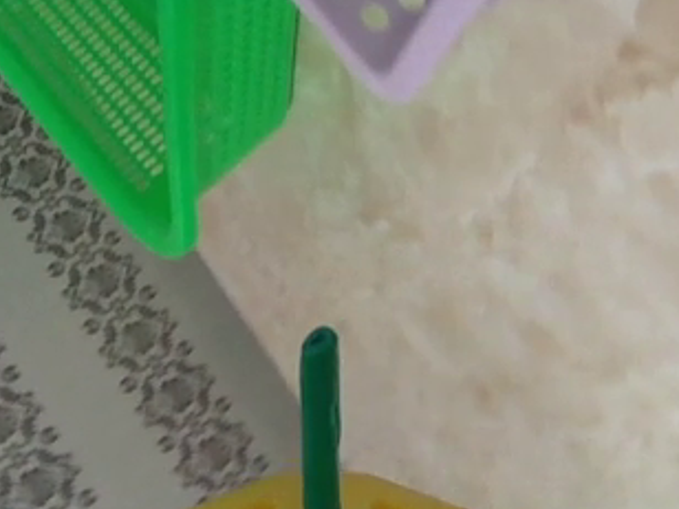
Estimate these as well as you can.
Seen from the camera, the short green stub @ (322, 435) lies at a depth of 70 mm.
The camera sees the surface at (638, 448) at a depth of 386 mm.
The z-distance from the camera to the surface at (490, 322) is 429 mm.
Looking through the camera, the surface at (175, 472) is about 737 mm away.
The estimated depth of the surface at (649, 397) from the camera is 361 mm.
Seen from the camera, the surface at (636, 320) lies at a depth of 343 mm.
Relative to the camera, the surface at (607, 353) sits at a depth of 367 mm.
